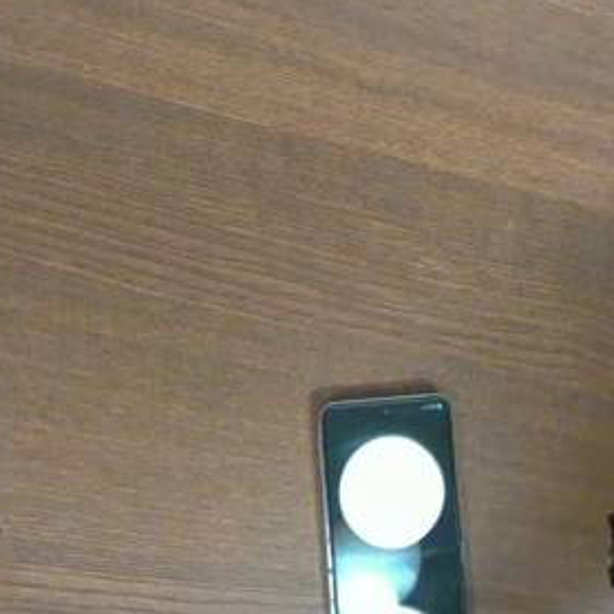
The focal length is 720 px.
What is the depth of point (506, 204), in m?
0.414
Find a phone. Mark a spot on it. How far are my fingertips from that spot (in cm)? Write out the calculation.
Where the fingertips would meet: pixel (289, 526), depth ≈ 9.5 cm
Phone: pixel (387, 436), depth ≈ 37.4 cm
Ahead = object depth − fingertip depth = 37.4 − 9.5 = 27.9 cm
Right of the fingertips ≈ 4.8 cm
Down from the fingertips ≈ 5.1 cm
Straight-line distance = √(ahead² + right² + down²) = √(27.9² + 4.8² + 5.1²) = 28.8 cm
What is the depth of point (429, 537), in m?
0.371
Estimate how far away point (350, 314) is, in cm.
38.7
